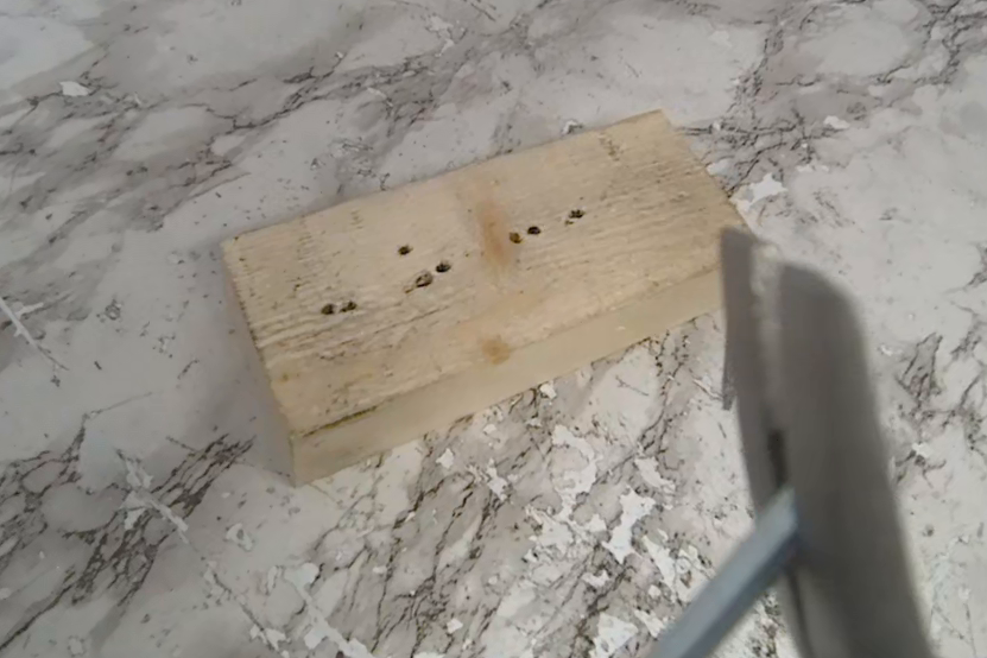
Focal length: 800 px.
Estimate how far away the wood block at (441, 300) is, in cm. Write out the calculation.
True size ≈ 19.9 cm
Endpoints: (257, 364), (729, 201)
Size in pixels = √((729 - 257)² + (364 - 201)²) = 499 px
Distance = focal length × true size / size in pixels = 800 × 19.9 / 499 = 31.9 cm
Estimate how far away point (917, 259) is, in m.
0.40
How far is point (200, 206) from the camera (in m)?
0.34
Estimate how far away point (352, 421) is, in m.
0.26
